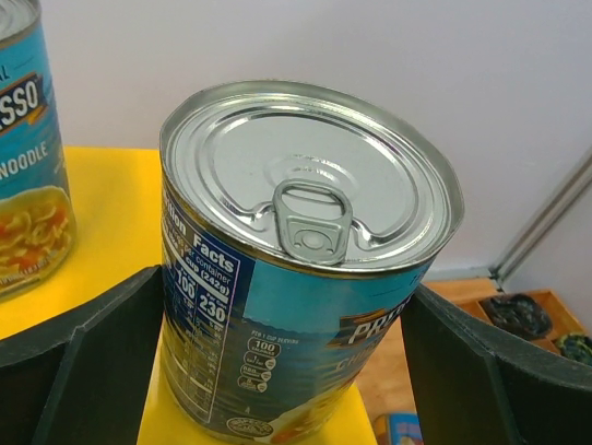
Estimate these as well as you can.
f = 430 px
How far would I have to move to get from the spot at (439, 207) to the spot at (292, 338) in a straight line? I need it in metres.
0.051 m
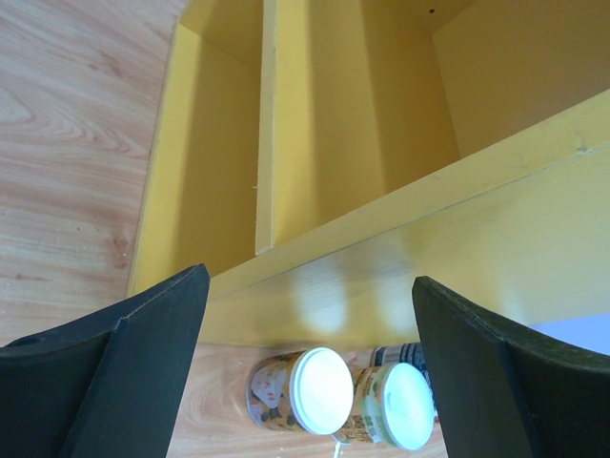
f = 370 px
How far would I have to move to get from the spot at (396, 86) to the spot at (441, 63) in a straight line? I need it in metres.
0.127 m
